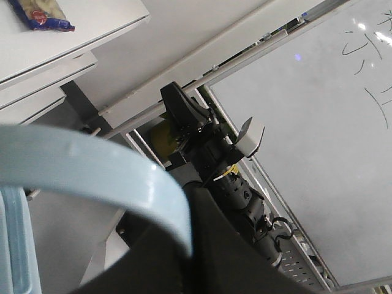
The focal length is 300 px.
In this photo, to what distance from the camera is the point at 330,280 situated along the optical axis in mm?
1446

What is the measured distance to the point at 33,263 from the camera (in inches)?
10.47

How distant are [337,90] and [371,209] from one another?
1.761 feet

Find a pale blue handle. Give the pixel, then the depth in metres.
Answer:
[92, 174], 0.067 metres

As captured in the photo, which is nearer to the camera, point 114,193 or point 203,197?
point 114,193

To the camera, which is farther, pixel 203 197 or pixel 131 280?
pixel 203 197

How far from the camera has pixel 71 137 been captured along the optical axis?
0.069m

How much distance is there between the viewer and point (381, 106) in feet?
3.368

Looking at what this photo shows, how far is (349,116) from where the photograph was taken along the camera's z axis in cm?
106.3

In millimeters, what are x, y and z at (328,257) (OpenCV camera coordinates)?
(631, 552, 1385)

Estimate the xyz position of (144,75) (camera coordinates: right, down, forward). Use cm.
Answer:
(-22.4, -30.4, 153.0)

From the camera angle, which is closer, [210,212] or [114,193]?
[114,193]

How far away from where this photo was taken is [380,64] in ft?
3.190

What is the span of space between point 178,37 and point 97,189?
55.35 inches

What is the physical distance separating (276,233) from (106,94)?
1.373 metres

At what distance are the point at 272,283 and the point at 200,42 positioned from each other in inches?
55.32

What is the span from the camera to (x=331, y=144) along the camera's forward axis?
1125 mm

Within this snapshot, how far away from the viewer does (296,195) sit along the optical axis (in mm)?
1265
